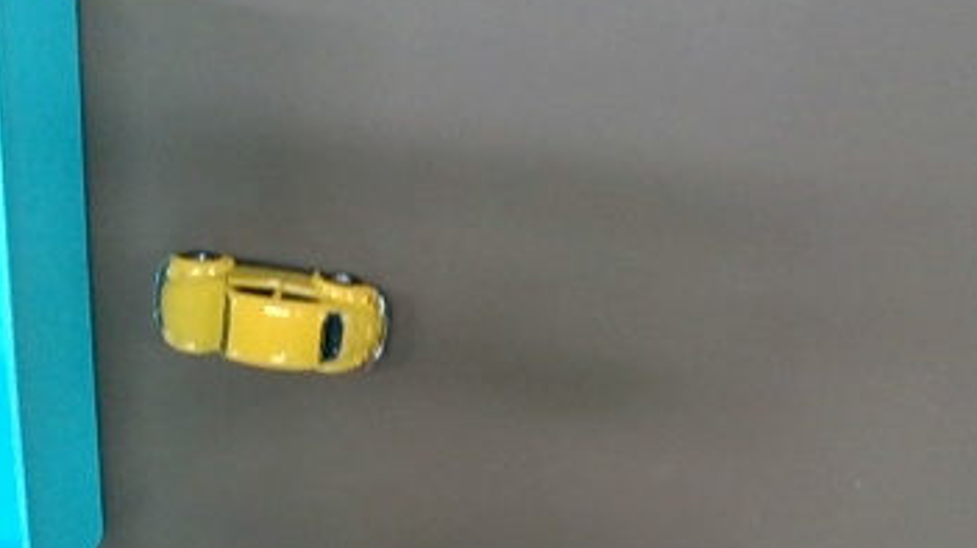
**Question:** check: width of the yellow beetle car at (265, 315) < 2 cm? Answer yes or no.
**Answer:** No.

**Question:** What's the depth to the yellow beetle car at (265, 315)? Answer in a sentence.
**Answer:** The yellow beetle car at (265, 315) is at a depth of 50.5 cm.

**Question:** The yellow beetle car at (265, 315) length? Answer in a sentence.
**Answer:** In real life, the yellow beetle car at (265, 315) is about 11.0 cm long.

